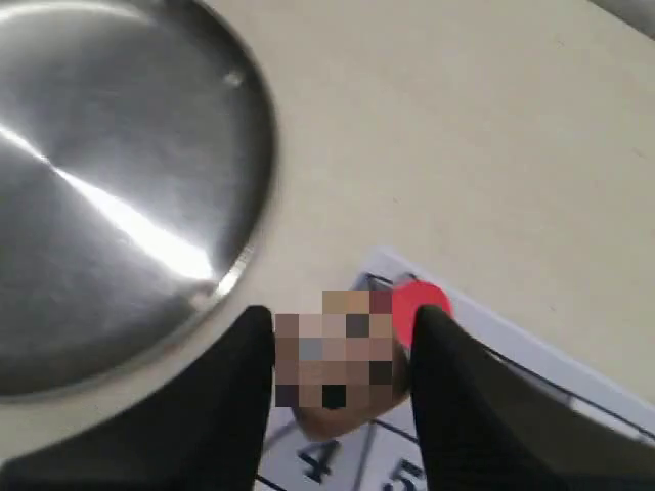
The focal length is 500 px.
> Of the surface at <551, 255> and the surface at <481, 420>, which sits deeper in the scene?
surface at <551, 255>
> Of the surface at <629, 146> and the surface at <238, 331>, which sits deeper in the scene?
surface at <629, 146>
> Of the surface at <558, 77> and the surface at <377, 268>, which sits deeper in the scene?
surface at <558, 77>
